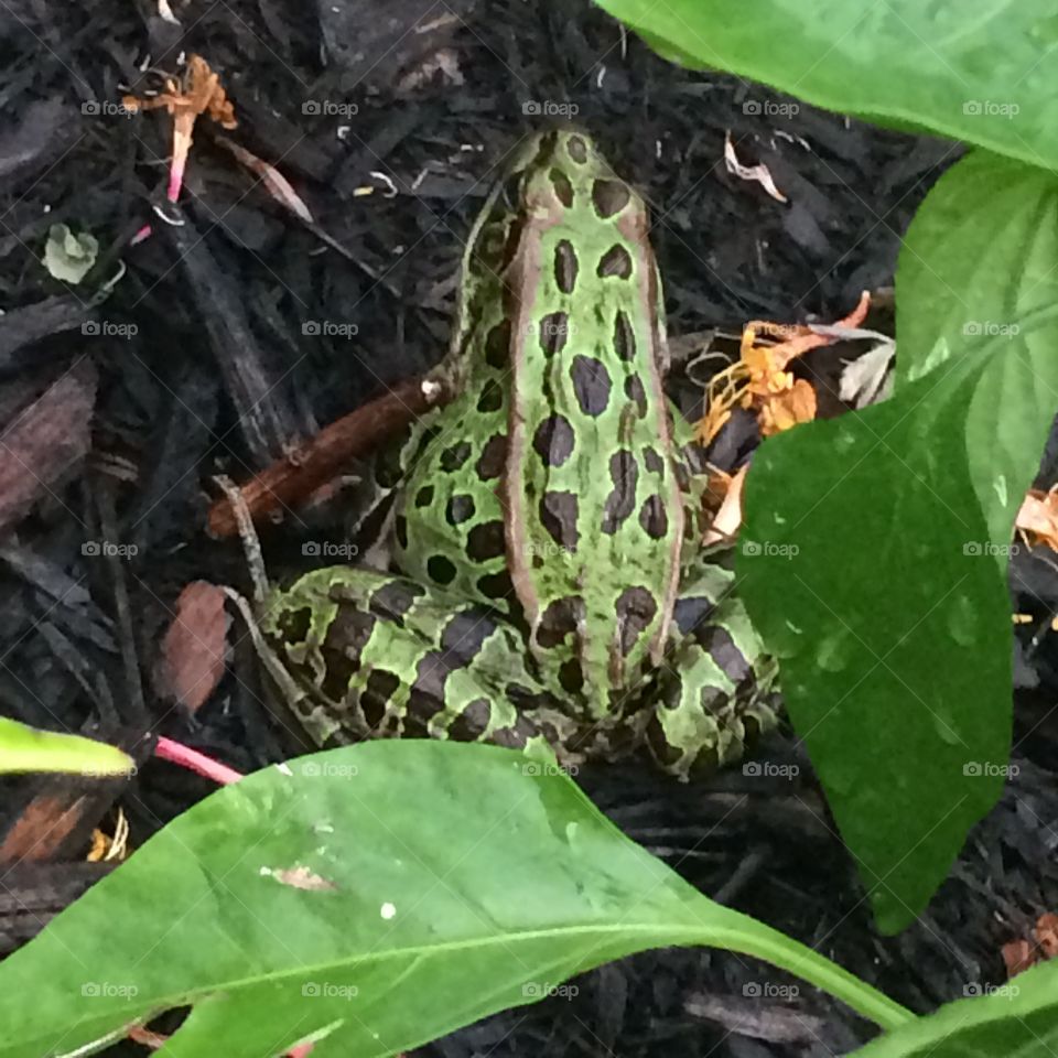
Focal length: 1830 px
The brown bark piece seen at (324, 455) lies at roughly 229 mm from the camera.
The distance from the camera to the spot at (111, 120) is 226 mm.
The pink stem seen at (195, 762) has a depth from the camera of 218 mm.
The z-distance from the camera to the spot at (175, 903) is 156 mm.
The depth of the spot at (211, 409) is 228 mm.
The distance from the camera to the spot at (17, 493) is 220 mm.
